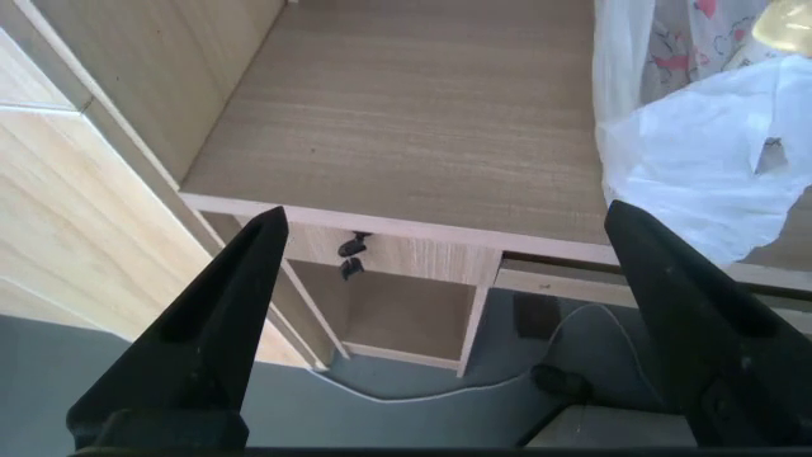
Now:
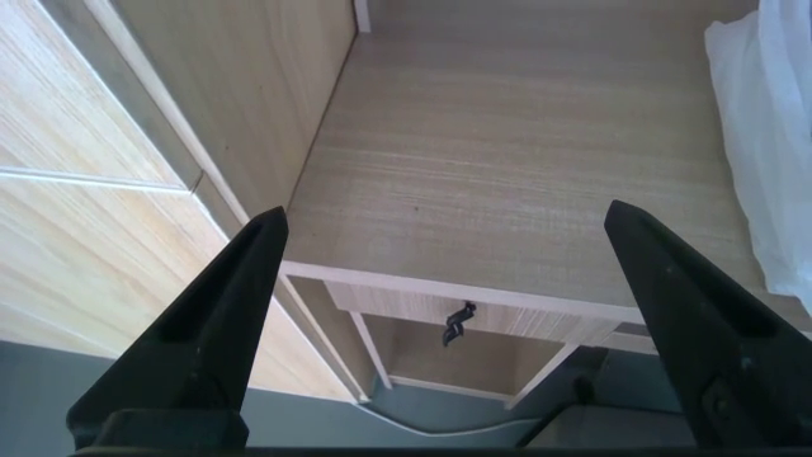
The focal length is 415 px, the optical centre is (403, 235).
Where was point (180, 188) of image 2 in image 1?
[70, 109]
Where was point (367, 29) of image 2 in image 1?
[295, 1]
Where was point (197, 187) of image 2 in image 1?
[86, 109]
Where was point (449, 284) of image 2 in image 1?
[332, 212]
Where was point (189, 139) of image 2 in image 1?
[73, 64]
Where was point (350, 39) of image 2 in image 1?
[278, 10]
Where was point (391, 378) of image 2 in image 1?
[345, 346]
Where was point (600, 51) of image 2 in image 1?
[503, 18]
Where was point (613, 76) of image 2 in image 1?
[511, 39]
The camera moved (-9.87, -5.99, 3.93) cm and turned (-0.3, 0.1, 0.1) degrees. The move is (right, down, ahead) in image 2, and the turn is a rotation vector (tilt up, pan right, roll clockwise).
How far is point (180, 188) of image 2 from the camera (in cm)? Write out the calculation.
Same point in image 1: (70, 109)
Lens distortion: small
With the camera's turn undone = (70, 109) rotated by (0.3, -0.1, -0.1) degrees = (68, 107)
Parallax in x = 68 - 180 = -112 px
Pixels from centre = 68 - 403 = -335 px
Depth = (focal length * move right - pixels from centre * move ahead) / parallax = (415 * (-9.87) - (-335) * 3.93) / (-112) = (-4096.05 - (-1316.55)) / (-112) = -2779.5 / (-112) = 24.8 cm
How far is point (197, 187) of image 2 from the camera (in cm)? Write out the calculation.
Same point in image 1: (86, 109)
Lens distortion: small
With the camera's turn undone = (86, 109) rotated by (0.3, -0.1, -0.1) degrees = (84, 107)
Parallax in x = 84 - 197 = -113 px
Pixels from centre = 84 - 403 = -319 px
Depth = (focal length * move right - pixels from centre * move ahead) / parallax = (415 * (-9.87) - (-319) * 3.93) / (-113) = (-4096.05 - (-1253.67)) / (-113) = -2842.38 / (-113) = 25.2 cm
